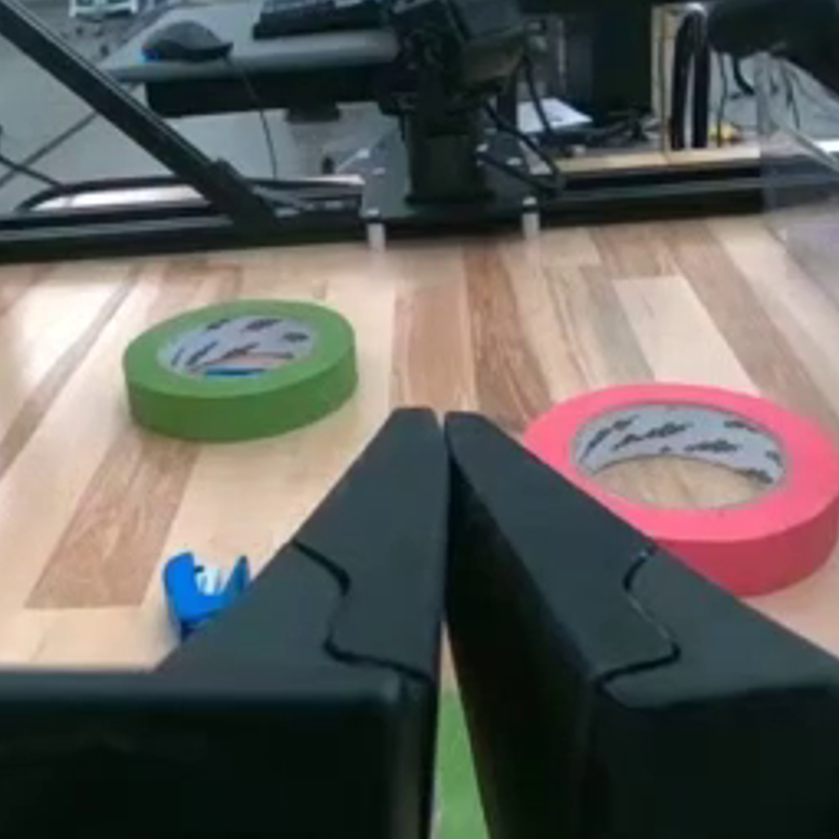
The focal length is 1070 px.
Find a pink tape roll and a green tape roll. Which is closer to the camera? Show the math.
Pink tape roll: pixel (758, 544), depth ≈ 36.0 cm
Green tape roll: pixel (241, 370), depth ≈ 52.4 cm
Compare the depths: 36.0 < 52.4
Closer: pink tape roll
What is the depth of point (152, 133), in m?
0.744
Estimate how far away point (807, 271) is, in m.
0.629
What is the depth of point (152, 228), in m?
0.775
